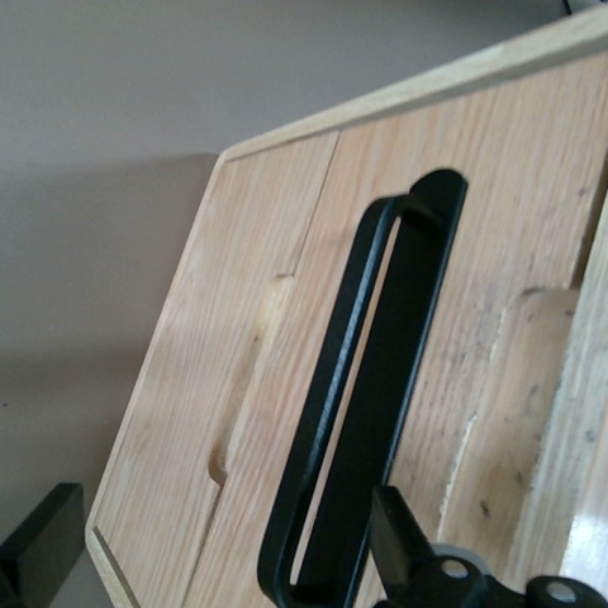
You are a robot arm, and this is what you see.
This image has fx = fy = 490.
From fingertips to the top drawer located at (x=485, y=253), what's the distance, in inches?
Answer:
From the fingertips, the distance to the top drawer located at (x=485, y=253) comes to 4.6 inches.
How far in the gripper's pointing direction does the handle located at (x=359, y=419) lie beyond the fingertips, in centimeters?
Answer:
Looking down the gripper's axis, the fingertips are behind the handle located at (x=359, y=419) by 1.5 centimeters.
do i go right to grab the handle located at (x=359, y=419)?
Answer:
yes
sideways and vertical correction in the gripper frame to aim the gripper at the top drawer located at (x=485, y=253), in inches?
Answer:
To line the gripper up with the top drawer located at (x=485, y=253) in its own frame, it should move 3.6 inches right and 2.8 inches up.
